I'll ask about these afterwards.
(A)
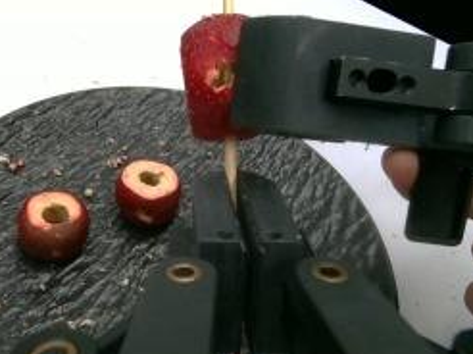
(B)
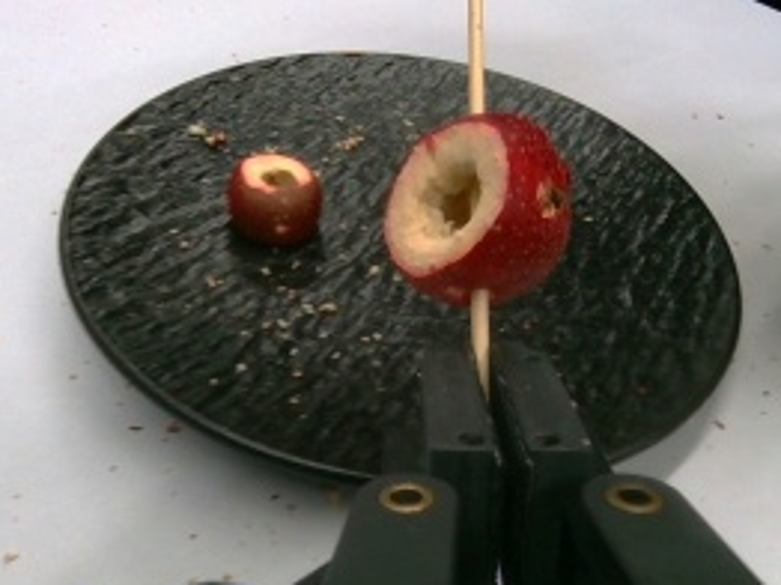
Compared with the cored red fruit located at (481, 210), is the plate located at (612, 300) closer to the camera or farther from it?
Farther
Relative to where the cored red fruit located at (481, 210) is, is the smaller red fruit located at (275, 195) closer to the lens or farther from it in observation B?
Farther
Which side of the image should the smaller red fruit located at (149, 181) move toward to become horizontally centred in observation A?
Right
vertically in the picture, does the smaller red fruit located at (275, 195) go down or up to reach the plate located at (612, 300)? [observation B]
Down
